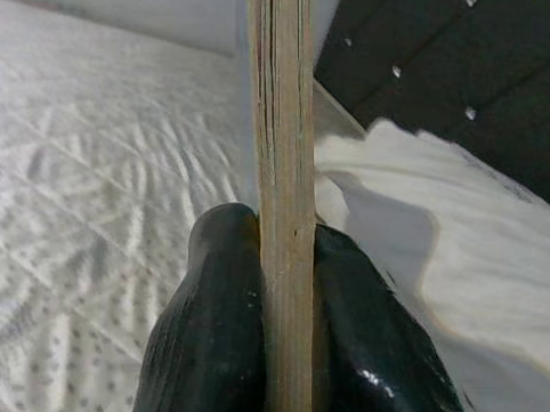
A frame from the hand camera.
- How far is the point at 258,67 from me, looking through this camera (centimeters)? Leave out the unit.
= 7.5
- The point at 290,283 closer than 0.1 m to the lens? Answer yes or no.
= yes
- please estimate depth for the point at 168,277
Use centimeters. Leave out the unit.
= 49.9
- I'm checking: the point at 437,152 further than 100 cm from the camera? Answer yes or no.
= no
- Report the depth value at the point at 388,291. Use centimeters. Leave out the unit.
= 7.1
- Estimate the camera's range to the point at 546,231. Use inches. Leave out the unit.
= 20.8
